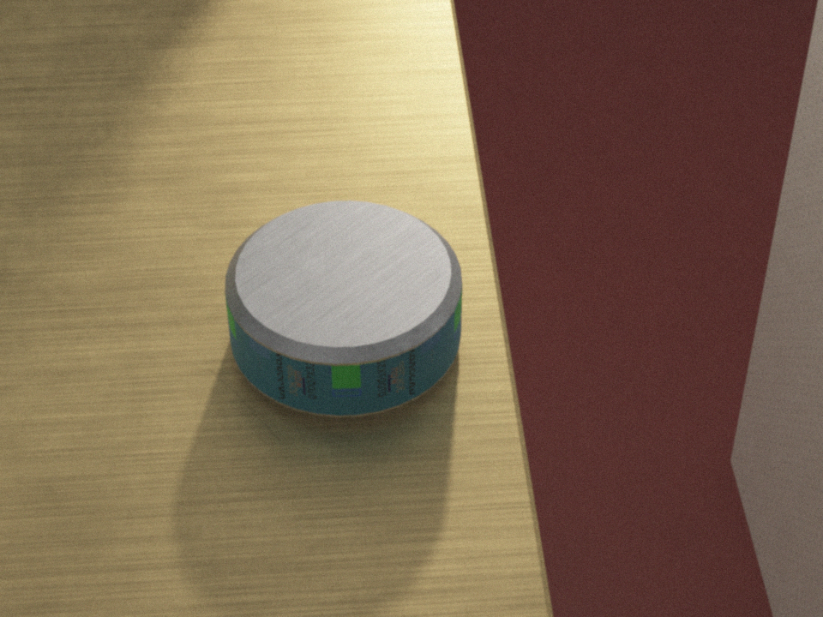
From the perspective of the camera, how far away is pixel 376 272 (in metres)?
0.614

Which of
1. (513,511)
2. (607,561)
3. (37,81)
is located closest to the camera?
(513,511)

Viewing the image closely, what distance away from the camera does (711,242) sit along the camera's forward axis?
6.276 ft

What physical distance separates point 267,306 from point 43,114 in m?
0.192

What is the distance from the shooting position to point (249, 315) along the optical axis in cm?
59.9

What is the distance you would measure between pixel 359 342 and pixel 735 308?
4.265 feet

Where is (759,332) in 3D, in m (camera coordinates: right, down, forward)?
(0.312, 0.022, 1.542)

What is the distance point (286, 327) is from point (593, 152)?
1469 millimetres

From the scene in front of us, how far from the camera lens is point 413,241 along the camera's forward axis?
626 mm

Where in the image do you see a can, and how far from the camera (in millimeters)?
[344, 308], 601 millimeters

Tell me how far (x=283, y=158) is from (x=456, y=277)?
13.3 centimetres

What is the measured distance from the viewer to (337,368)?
58.9cm

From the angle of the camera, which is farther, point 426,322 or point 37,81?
point 37,81

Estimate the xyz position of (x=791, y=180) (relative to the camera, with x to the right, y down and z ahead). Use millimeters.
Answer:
(311, -105, 1413)

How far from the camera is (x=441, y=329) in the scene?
1.971ft

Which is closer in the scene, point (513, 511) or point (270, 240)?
point (513, 511)

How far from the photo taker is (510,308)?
1.838 meters

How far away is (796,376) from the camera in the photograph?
1429 mm
